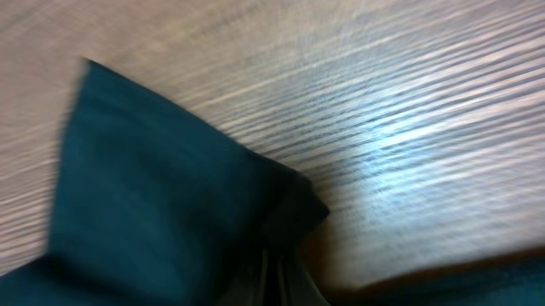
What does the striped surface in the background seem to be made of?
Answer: Wood, or something wood-patterned.
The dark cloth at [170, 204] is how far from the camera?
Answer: 13.4 centimeters
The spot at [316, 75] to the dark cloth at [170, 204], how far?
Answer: 9.2 centimeters
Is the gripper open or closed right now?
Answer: It looks closed, or nearly so, though the dark, blurry view makes it hard to be sure.
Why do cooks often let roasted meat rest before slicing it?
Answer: Resting helps the meat hold on to its juices when it is cut.
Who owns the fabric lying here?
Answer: Can't tell from the photo.
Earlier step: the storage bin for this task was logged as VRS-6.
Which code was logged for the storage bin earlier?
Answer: The storage bin was logged as VRS-6.
